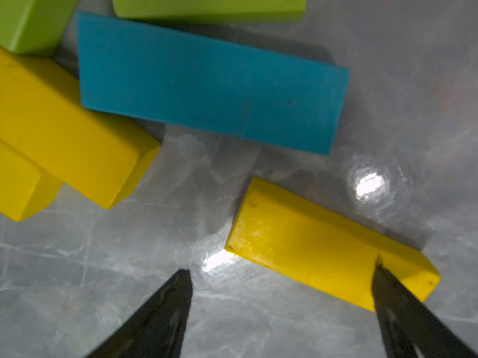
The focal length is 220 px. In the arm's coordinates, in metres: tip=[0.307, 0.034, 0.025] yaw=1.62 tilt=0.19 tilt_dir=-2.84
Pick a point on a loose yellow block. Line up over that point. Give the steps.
Loose yellow block: at (326, 253)
Where the gripper would land: (274, 277)
Offset right in the image ≈ 0.022 m
Offset up in the image ≈ 0.012 m
Image right, in the arm's axes = (cos(yaw), sin(yaw)) = (cos(1.62), sin(1.62)) = (-0.049, 0.999)
Image up, in the arm's axes = (-sin(yaw), cos(yaw)) = (-0.999, -0.049)
Move = offset right * image right + offset up * image up = 0.022 * (-0.049, 0.999) + 0.012 * (-0.999, -0.049) = (-0.013, 0.021) m
New position = tip + move = (0.307, 0.034) + (-0.013, 0.021) = (0.294, 0.055) m
Length of the move = sqrt((-0.013)^2 + 0.021^2) = 0.025 m
Lined up before moving (within 0.02 m)? 0.025 >= 0.02, so no
